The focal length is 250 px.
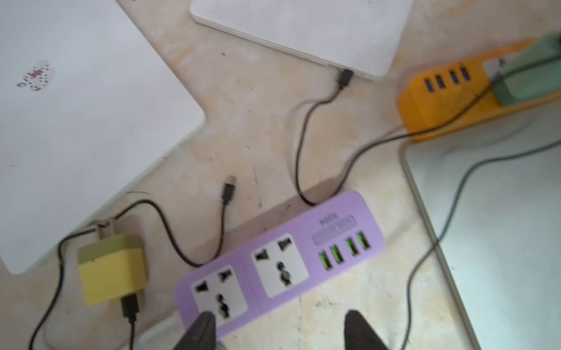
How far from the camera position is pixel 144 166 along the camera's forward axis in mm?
225

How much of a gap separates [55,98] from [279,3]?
24.0cm

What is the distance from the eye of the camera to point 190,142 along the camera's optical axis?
0.243 m

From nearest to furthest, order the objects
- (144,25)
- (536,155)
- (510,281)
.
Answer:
(510,281), (536,155), (144,25)

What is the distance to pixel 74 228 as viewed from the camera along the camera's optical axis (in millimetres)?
215

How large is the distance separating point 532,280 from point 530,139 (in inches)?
4.17

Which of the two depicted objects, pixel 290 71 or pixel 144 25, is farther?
pixel 144 25

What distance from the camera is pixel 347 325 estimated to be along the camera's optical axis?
0.293 ft

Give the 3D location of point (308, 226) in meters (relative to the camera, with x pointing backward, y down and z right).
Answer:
(-0.188, 0.037, 0.021)

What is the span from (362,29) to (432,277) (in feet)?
0.716

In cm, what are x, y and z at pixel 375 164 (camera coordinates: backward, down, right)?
(-22.8, -0.9, 8.6)

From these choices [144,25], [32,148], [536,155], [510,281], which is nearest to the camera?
[510,281]

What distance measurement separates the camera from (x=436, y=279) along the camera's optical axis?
20.2 centimetres

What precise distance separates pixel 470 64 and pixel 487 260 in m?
0.150

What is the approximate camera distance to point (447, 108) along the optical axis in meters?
0.206

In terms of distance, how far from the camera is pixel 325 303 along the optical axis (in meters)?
0.202

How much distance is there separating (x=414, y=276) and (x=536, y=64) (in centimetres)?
16.2

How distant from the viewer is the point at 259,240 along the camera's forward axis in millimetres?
188

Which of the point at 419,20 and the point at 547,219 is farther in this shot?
the point at 419,20

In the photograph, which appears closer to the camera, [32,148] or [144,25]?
[32,148]

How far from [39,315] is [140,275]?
0.331 ft

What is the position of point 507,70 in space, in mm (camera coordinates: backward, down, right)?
(-191, -72, 169)

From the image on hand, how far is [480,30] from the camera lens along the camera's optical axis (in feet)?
0.837
